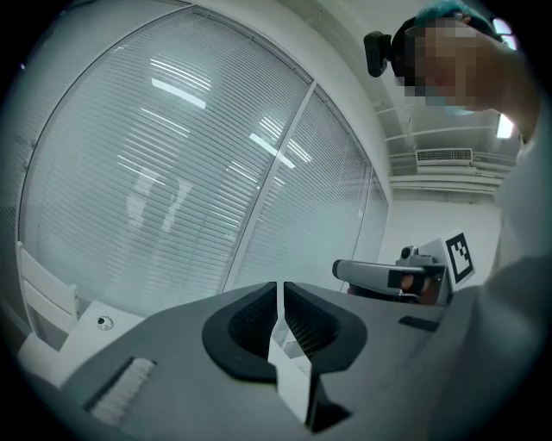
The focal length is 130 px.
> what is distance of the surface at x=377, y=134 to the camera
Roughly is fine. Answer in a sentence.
The estimated depth of the surface at x=377, y=134 from the camera is 137 cm.
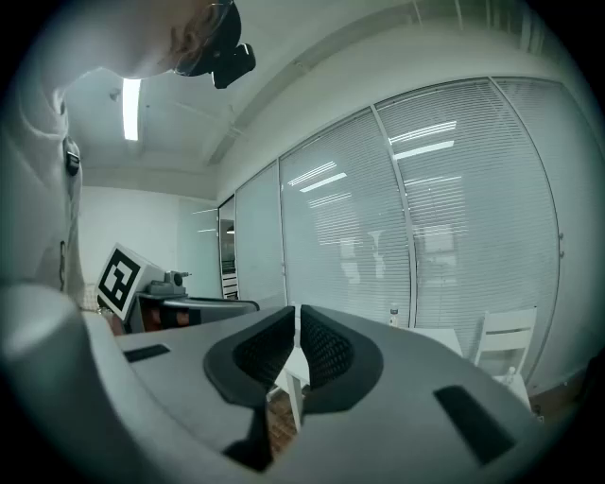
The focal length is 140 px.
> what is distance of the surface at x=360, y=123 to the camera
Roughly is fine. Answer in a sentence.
The estimated depth of the surface at x=360, y=123 from the camera is 93 cm.
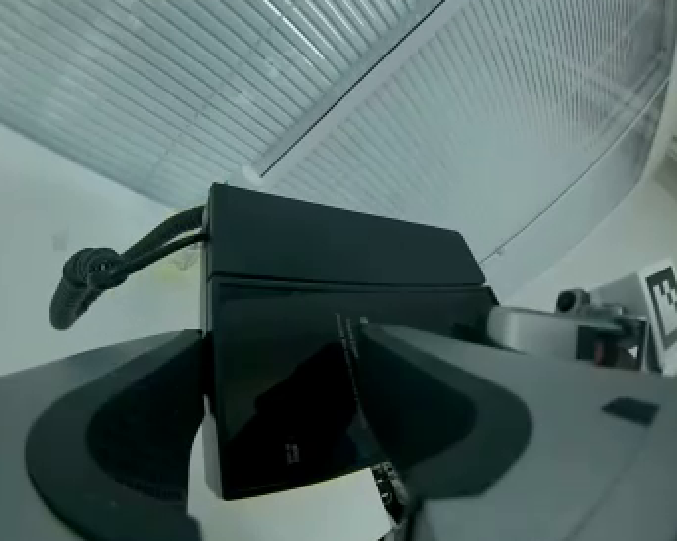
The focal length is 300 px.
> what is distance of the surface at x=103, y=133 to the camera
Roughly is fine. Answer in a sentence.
The estimated depth of the surface at x=103, y=133 from the camera is 35 cm.
